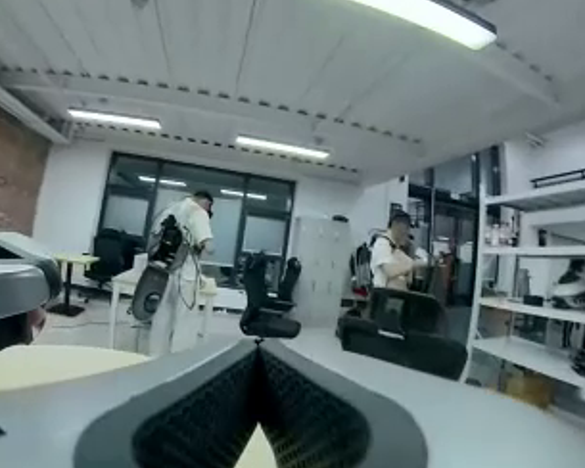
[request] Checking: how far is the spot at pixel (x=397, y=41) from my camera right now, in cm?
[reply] about 191 cm
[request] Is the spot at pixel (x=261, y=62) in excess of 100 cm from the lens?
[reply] yes
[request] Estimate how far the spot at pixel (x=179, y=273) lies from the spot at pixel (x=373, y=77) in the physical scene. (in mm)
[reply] about 2449 mm
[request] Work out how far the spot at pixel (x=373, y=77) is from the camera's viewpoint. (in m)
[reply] about 2.46 m
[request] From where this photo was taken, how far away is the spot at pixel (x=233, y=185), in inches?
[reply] about 211 in
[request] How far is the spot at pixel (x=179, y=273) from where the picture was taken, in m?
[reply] about 2.17 m
